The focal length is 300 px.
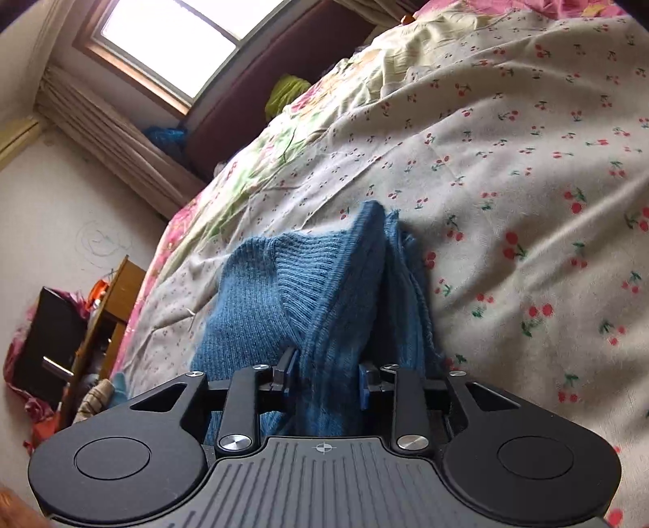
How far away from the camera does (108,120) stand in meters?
1.69

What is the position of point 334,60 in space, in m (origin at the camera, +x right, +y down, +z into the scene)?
(0.053, -1.368, 1.519)

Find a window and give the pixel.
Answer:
(162,41)

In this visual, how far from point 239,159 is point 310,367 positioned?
1.03 m

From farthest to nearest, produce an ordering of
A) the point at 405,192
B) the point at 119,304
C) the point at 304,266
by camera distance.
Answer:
the point at 119,304, the point at 405,192, the point at 304,266

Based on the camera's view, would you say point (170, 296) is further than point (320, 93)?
No

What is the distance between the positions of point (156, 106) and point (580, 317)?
2.68 metres

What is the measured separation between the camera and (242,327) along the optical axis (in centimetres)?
16.1

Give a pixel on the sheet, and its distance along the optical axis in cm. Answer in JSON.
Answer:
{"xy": [527, 162], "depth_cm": 14.8}

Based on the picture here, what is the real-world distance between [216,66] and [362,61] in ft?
6.08

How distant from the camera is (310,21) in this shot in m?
1.35

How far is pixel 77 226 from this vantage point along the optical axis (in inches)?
66.06

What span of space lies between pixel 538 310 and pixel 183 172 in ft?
8.14

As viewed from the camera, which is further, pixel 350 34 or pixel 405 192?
pixel 350 34

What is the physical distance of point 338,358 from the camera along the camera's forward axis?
11.4cm

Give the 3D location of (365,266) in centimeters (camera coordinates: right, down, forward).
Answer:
(1.8, -0.6, 13.4)

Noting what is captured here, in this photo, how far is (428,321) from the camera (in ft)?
0.46

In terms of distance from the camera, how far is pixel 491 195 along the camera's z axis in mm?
156

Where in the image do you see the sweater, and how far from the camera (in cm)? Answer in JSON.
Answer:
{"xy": [283, 284], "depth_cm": 16.5}

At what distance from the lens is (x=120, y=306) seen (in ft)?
4.38
